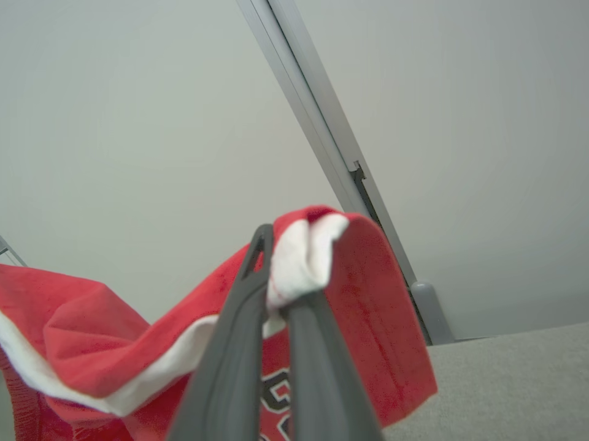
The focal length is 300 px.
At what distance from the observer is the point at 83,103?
21.57 inches

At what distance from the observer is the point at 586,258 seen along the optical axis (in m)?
0.461

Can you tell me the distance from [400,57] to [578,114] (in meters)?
0.234

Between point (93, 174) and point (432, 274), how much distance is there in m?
0.714

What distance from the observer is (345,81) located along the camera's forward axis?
0.429 m

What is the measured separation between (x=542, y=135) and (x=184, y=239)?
63.7cm

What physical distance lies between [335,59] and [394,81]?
0.286 feet

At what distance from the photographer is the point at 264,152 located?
505 millimetres

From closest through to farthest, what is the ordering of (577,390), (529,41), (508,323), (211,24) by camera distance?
(577,390), (529,41), (211,24), (508,323)

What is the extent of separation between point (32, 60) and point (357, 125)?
0.624 m

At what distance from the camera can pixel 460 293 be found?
0.548 m

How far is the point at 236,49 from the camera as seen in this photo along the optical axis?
439 mm

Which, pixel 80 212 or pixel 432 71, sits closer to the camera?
pixel 432 71

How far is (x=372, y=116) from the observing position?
1.451 ft

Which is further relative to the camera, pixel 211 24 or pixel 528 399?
pixel 211 24

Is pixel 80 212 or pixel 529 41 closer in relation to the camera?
pixel 529 41

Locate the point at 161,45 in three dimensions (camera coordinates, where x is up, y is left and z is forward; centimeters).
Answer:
(28.2, 21.3, 46.3)

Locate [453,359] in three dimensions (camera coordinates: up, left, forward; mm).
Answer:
(-138, -157, 302)

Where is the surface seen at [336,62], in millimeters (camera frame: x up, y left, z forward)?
(222, -59, 420)

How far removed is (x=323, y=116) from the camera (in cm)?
45.9

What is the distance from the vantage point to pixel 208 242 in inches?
24.69

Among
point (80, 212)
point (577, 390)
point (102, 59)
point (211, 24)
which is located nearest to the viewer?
point (577, 390)

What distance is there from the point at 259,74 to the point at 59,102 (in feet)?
1.410
